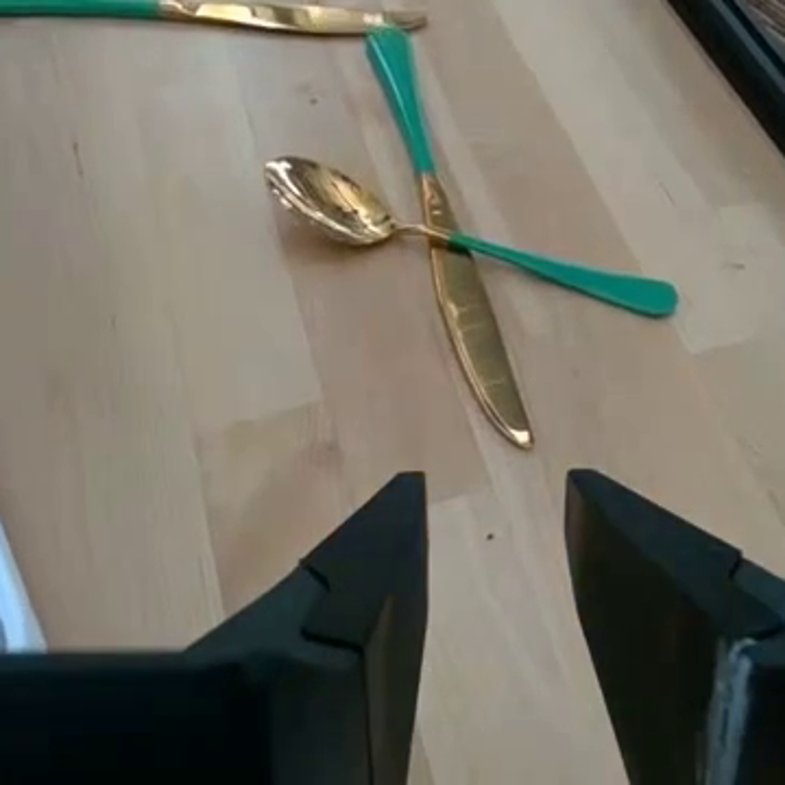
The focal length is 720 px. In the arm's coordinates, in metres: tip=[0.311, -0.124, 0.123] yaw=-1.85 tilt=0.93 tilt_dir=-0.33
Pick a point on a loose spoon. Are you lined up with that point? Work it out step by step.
Loose spoon: at (336, 201)
Where the gripper would land if lowered straight down: (434, 681)
Gap right in the image ~ -0.042 m
Gap up in the image ~ 0.178 m
Image right, in the arm's axes = (cos(yaw), sin(yaw)) = (cos(-1.85), sin(-1.85)) = (-0.276, -0.961)
Image up, in the arm's axes = (-sin(yaw), cos(yaw)) = (0.961, -0.276)
Move = gap right * image right + gap up * image up = -0.042 * (-0.276, -0.961) + 0.178 * (0.961, -0.276) = (0.183, -0.009) m
Target = tip + move = (0.311, -0.124) + (0.183, -0.009) = (0.494, -0.133) m
Distance to move = sqrt(0.183**2 + (-0.009)**2) = 0.183 m
Lined up (within 0.02 m)? 0.183 >= 0.02, so no
